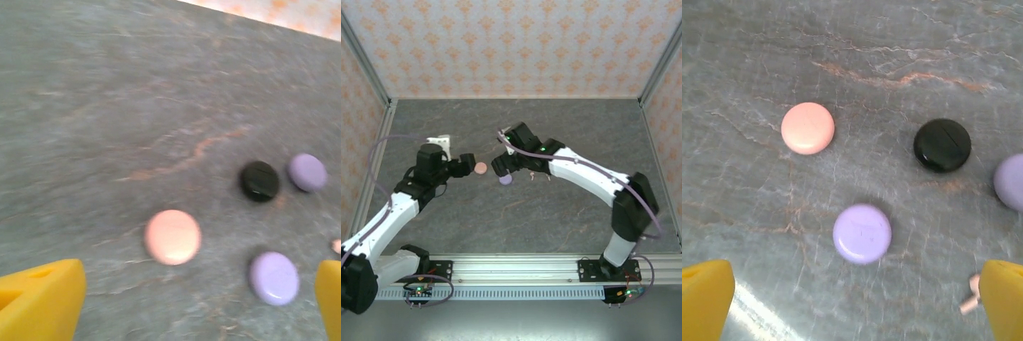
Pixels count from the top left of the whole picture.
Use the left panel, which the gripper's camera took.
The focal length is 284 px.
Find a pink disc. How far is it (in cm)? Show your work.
Position in the image: (173, 237)
Opposite edges: (144, 237), (201, 237)
Span in the image = 201 - 144 = 57 px
Actual span ≈ 5.1 cm
Distance = focal length · actual span / span in the image = 284 · 5.1 / 57 = 25.4 cm
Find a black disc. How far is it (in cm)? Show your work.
Position in the image: (259, 180)
Opposite edges: (259, 160), (259, 201)
Span in the image = 201 - 160 = 41 px
Actual span ≈ 4.7 cm
Distance = focal length · actual span / span in the image = 284 · 4.7 / 41 = 32.6 cm
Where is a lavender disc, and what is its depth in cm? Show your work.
Position in the image: (274, 277)
Opposite edges: (273, 252), (273, 304)
Span in the image = 304 - 252 = 52 px
Actual span ≈ 4.7 cm
Distance = focal length · actual span / span in the image = 284 · 4.7 / 52 = 25.7 cm
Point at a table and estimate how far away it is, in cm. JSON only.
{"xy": [78, 103], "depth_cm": 30.1}
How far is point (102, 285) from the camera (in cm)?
23.1
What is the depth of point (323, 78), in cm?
48.8
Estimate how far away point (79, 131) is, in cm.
28.6
